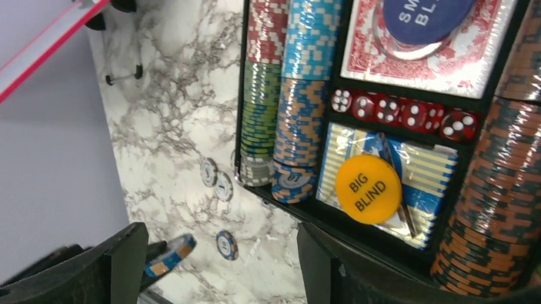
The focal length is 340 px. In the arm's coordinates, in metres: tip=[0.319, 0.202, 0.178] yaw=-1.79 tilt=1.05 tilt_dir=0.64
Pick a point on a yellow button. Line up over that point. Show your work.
Yellow button: at (369, 184)
Spot straight below the gripper: (376, 183)
Offset right in the image ≈ -0.006 m
Offset up in the image ≈ -0.001 m
Image right, in the arm's axes = (cos(yaw), sin(yaw)) = (cos(-1.79), sin(-1.79)) = (-0.217, -0.976)
Image up, in the arm's axes = (-sin(yaw), cos(yaw)) = (0.976, -0.217)
Move = offset right × image right + offset up × image up = -0.006 × (-0.217, -0.976) + (-0.001) × (0.976, -0.217) = (0.000, 0.006) m
Target = tip + move = (0.319, 0.202) + (0.000, 0.006) = (0.319, 0.208) m
Distance to move = √(0.000² + 0.006²) = 0.006 m
Lined up to begin with (within 0.02 m)? 0.006 < 0.02, so yes
